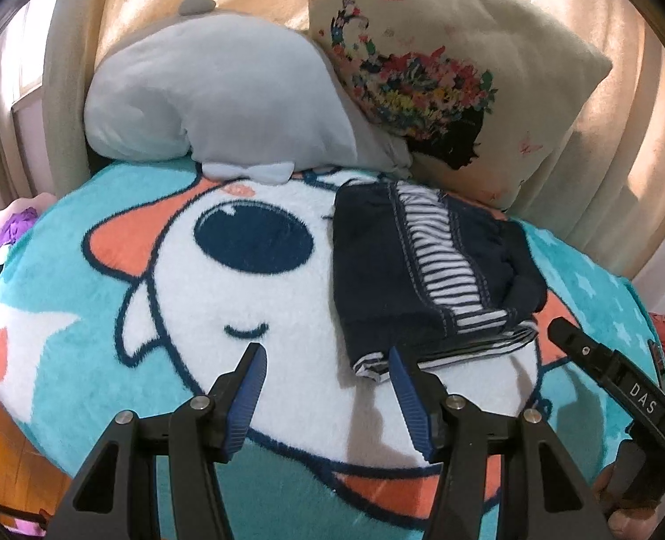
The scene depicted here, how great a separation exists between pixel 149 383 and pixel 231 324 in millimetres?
62

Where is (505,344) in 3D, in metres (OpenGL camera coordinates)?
(0.127, -0.054, -0.166)

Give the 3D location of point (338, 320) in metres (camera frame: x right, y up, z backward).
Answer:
(0.004, -0.032, -0.171)

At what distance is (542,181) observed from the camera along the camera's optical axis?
1.051ft

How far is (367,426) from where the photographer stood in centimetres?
12.7

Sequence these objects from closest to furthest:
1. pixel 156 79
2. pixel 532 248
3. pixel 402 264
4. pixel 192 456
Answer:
1. pixel 192 456
2. pixel 402 264
3. pixel 156 79
4. pixel 532 248

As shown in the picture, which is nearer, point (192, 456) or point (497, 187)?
point (192, 456)

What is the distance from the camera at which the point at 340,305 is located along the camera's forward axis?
0.164m

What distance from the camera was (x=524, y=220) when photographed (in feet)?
1.243

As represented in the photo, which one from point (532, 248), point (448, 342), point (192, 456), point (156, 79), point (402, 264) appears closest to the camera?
point (192, 456)

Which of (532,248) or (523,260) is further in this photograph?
(532,248)

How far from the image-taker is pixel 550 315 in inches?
8.71

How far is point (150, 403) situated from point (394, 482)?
0.135 meters

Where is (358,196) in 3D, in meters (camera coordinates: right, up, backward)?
(0.021, 0.058, -0.211)

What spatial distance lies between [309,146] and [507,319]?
249mm

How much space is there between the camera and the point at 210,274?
0.576 feet

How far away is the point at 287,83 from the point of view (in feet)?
0.731

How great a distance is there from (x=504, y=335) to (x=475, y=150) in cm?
22.3

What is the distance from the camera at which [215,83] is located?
0.203 meters

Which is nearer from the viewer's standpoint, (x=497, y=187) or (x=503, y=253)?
(x=503, y=253)

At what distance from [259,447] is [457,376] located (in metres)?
0.127

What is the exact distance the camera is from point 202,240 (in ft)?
0.649

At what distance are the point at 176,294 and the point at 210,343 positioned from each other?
0.146 feet
